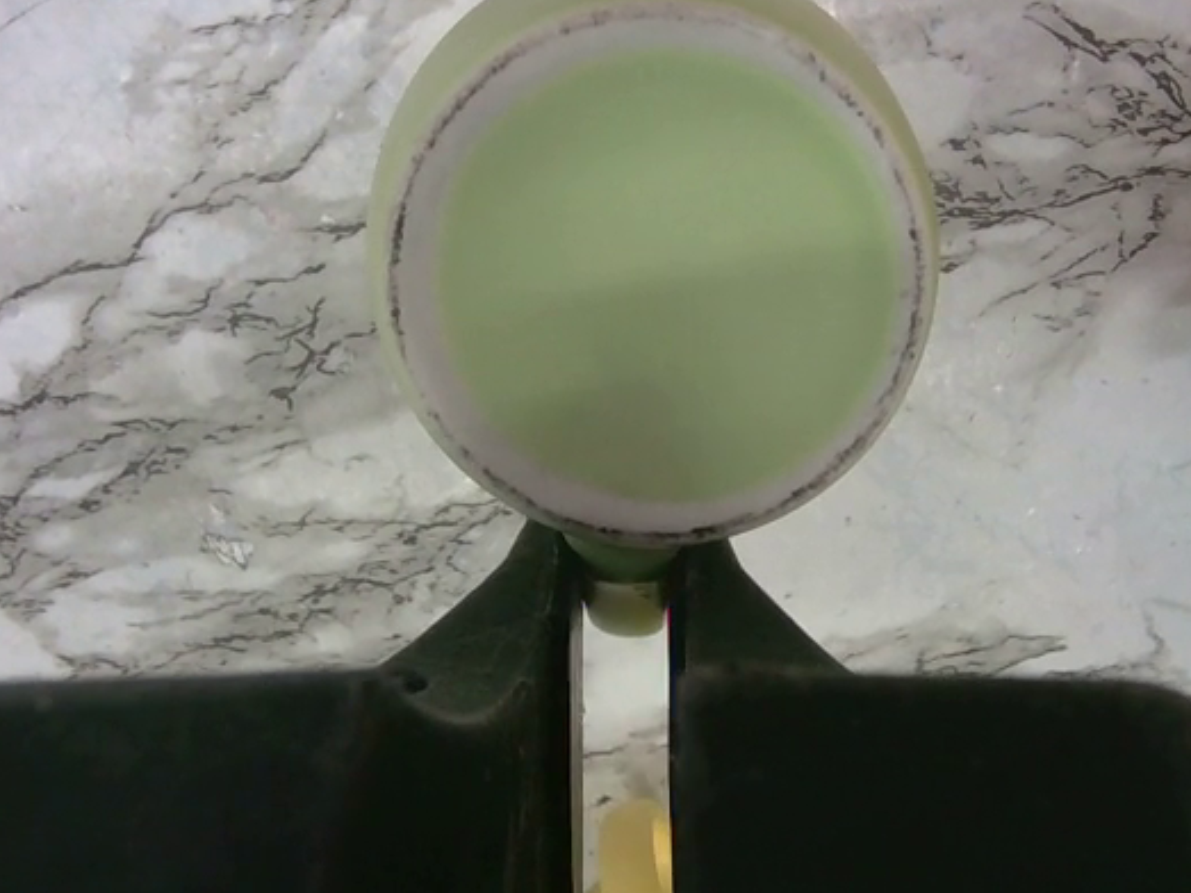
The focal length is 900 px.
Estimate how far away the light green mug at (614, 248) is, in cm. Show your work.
Real size ≈ 5.9 cm
Opposite edges: (372, 248), (934, 248)
Size in pixels = 934 - 372 = 562 px
Depth = focal length × real size / size in pixels = 900 × 5.9 / 562 = 9.4 cm
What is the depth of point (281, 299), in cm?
19.1
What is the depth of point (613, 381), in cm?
9.8
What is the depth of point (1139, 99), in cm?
18.8
